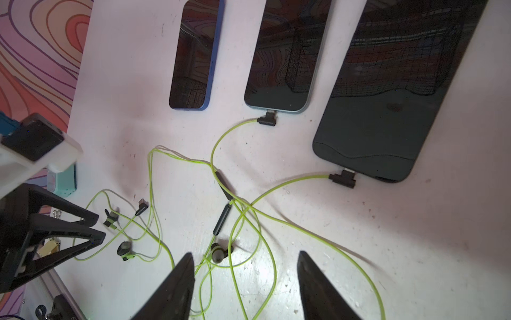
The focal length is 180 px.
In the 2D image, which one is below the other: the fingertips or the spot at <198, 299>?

the spot at <198, 299>

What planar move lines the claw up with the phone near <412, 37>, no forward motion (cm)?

right by 13 / up by 10

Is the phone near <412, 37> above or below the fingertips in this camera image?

above

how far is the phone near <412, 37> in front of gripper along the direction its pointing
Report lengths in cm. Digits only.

10

